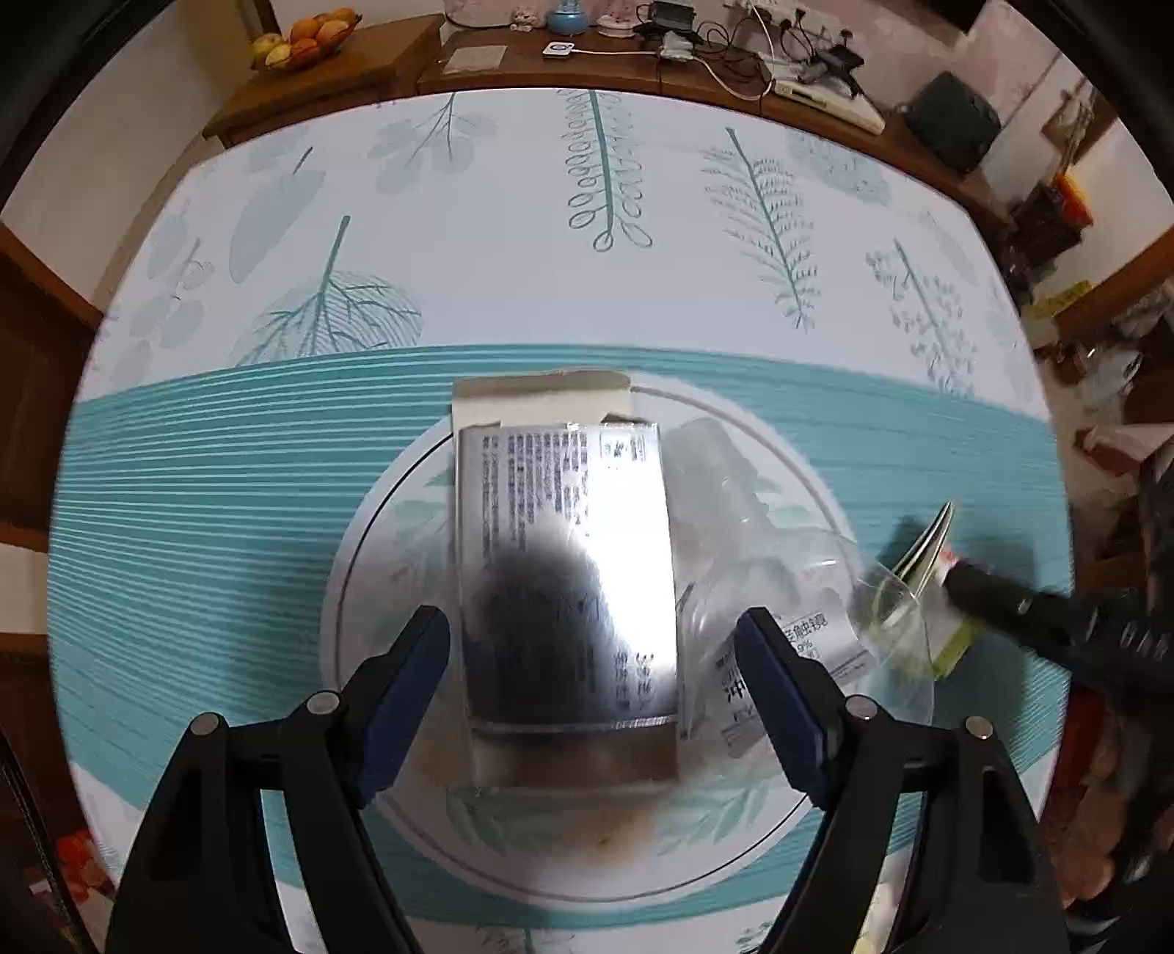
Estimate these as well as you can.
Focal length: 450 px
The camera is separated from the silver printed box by 11.8 cm.
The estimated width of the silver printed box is 5.9 cm.
